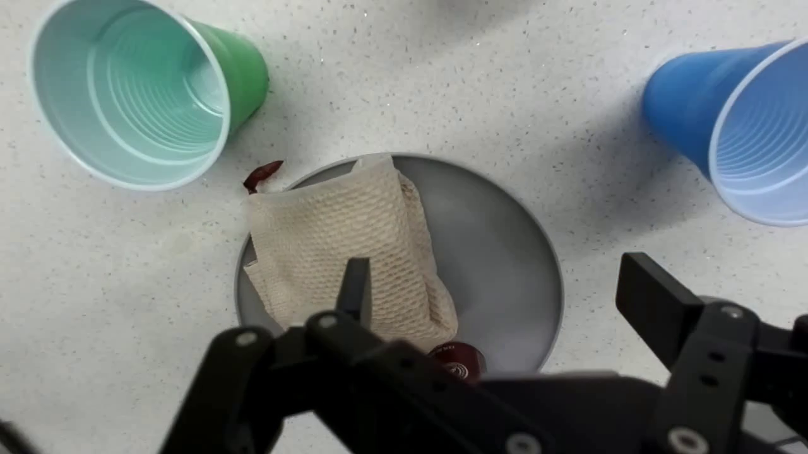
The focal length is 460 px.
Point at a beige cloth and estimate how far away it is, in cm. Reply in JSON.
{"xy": [332, 221], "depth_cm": 28.2}
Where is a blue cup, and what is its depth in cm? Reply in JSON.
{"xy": [724, 98], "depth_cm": 21.3}
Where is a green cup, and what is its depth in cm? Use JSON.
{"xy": [149, 81], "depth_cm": 28.3}
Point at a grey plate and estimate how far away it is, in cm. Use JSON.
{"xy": [495, 256], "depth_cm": 36.6}
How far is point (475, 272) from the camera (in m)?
0.373
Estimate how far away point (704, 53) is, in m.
0.281
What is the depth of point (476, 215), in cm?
35.3
